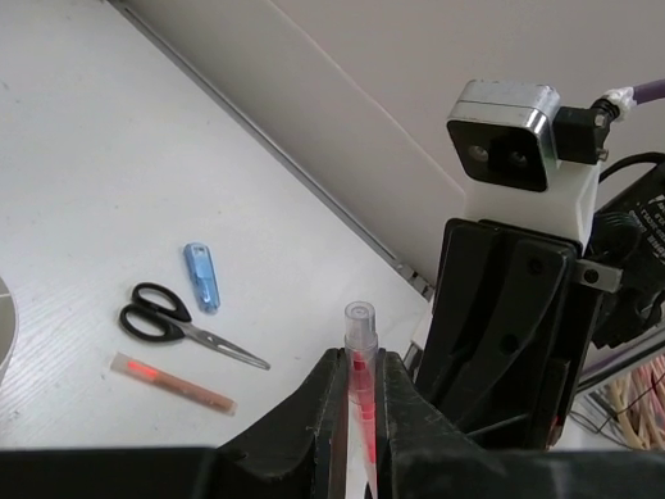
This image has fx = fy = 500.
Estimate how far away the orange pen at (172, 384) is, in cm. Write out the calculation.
Real size ~ 11.8 cm
Edges: (113, 360), (235, 410)
Size in the image = sqrt((235 - 113)**2 + (410 - 360)**2) = 132 px
Distance = focal length * real size / size in the image = 500 * 11.8 / 132 = 44.7 cm
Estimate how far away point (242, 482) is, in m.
0.04
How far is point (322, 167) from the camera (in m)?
0.83
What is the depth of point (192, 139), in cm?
67.4
